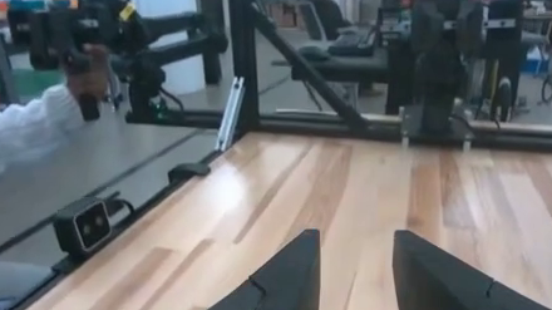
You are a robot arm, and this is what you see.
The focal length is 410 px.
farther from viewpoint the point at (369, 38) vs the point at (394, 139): point at (369, 38)
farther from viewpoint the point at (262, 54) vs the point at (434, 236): point at (262, 54)
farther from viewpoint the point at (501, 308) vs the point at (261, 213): point at (261, 213)
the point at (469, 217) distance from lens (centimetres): 47.6
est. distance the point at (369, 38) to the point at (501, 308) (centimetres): 137.7
